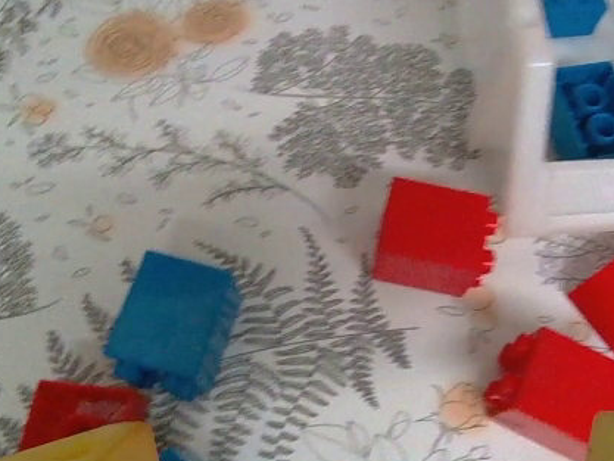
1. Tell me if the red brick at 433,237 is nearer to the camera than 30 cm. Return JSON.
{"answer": true}
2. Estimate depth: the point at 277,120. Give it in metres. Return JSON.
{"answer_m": 0.264}
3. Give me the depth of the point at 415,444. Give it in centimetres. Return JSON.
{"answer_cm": 20.6}
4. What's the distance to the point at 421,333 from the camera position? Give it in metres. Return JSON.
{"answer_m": 0.223}
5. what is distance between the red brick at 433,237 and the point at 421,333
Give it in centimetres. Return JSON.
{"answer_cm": 4.2}
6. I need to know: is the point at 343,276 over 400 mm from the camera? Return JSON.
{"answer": false}
